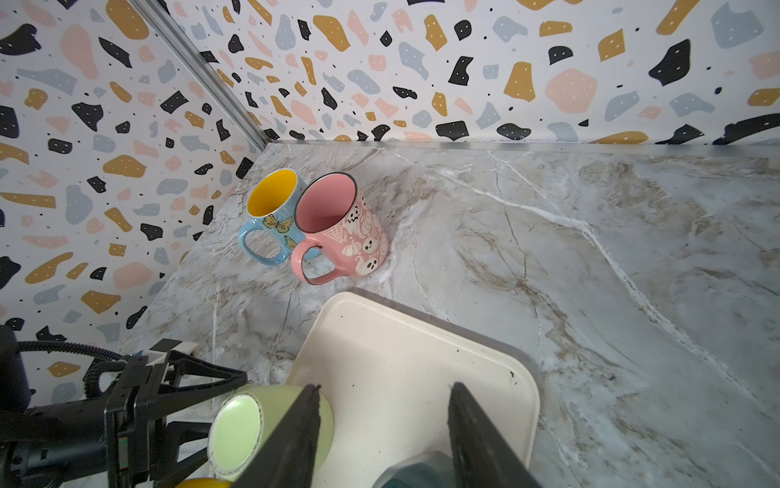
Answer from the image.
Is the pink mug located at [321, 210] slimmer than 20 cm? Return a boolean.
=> True
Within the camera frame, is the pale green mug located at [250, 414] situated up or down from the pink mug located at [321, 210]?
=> Down.
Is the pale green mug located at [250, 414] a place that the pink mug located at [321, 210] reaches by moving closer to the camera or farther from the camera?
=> Closer.
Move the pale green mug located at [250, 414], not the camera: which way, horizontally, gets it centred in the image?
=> Right.
